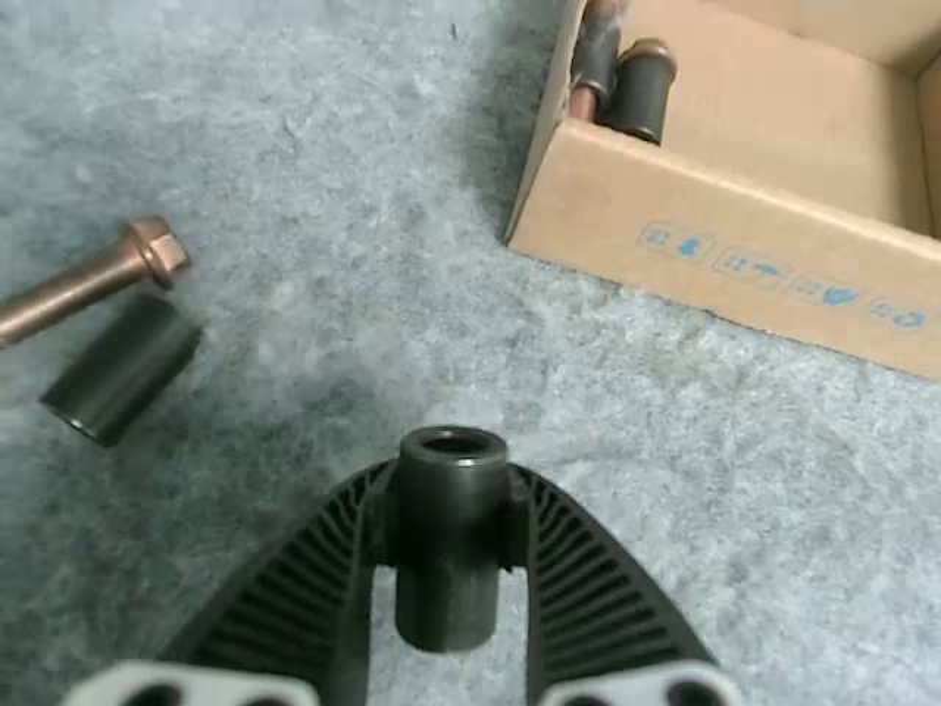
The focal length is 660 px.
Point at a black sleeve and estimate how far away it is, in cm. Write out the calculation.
Location: (446, 536)
Opposite edges: (453, 425), (453, 652)
Size in pixels = 652 - 425 = 227 px
True size ≈ 4.0 cm
Distance = focal length * true size / size in pixels = 660 * 4.0 / 227 = 11.6 cm
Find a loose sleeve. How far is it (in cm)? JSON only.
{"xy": [121, 365], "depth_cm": 15.3}
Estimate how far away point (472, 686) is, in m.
0.152
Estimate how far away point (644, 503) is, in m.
0.180
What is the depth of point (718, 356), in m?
0.206
